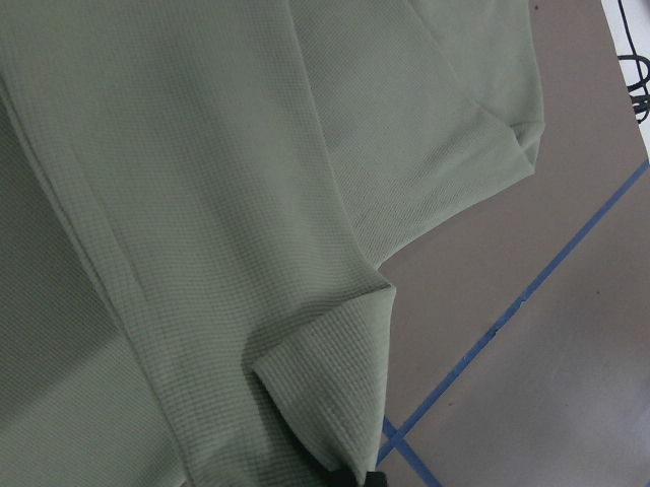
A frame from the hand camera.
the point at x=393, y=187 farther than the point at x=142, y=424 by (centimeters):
6.3
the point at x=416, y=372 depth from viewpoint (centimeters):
39.6
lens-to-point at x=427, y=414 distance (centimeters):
41.0
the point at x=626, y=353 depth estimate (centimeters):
54.6
